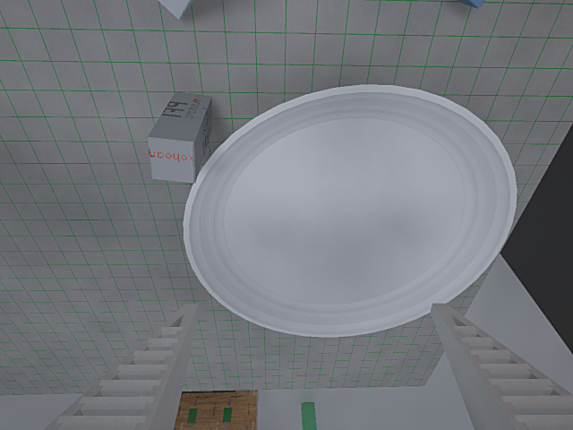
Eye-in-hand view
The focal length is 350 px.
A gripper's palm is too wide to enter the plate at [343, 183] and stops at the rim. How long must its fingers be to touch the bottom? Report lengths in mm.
20 mm

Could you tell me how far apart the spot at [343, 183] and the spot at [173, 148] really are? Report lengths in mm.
136 mm

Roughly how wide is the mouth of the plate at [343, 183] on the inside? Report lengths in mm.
250 mm

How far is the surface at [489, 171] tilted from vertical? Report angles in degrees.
51 deg

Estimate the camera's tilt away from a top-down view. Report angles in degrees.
39 deg

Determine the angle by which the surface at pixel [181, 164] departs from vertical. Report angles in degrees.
90 deg

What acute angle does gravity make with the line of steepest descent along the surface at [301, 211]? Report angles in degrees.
90 deg

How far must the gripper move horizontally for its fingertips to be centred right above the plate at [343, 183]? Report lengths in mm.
103 mm

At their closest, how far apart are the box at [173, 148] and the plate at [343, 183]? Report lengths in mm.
5 mm

